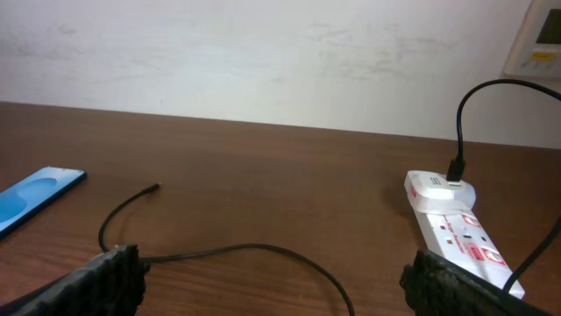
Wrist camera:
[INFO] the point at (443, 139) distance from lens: 60.0 centimeters
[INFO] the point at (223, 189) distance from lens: 41.8 centimeters
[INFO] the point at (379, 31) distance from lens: 51.9 centimeters
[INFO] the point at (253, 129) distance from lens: 60.8 centimeters
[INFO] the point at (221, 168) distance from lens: 47.0 centimeters
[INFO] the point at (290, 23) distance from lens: 53.4 centimeters
